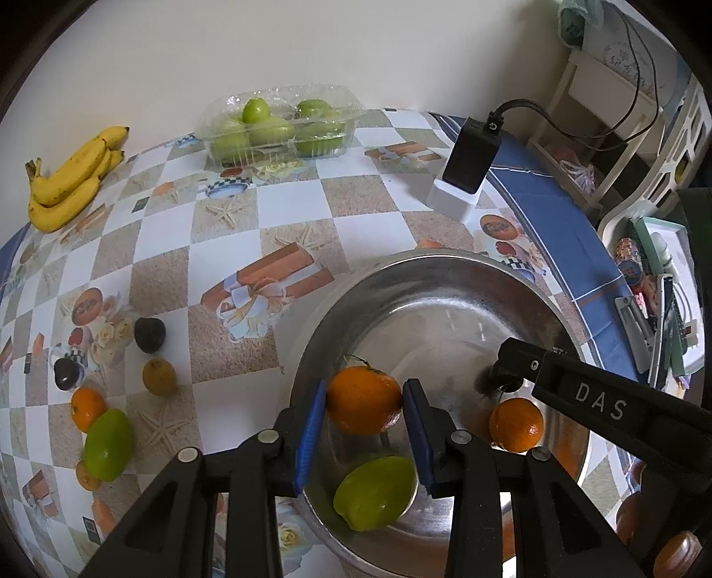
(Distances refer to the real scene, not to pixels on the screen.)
Euclidean the spot at (x=534, y=409)–the spot at (x=515, y=389):
2.5 cm.
the spot at (x=515, y=389) range from camera:
17.0 cm.
estimated depth of the spot at (x=201, y=349):
17.1 cm.
sensor-to-spot at (x=428, y=191) distance:
27.3 cm.
depth of the spot at (x=326, y=126):
23.4 cm.
